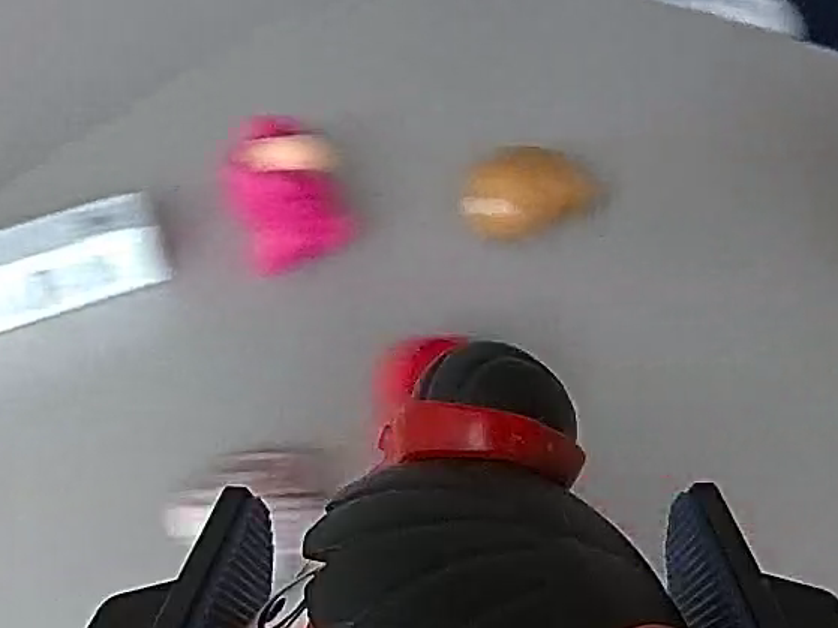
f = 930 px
Give the depth of the toy seen at <281, 170> relative to the camera. No need to be exact.
13 inches
Is the toy seen at <281, 170> small enough across to fit a 2 inches opening? (yes/no)
Yes
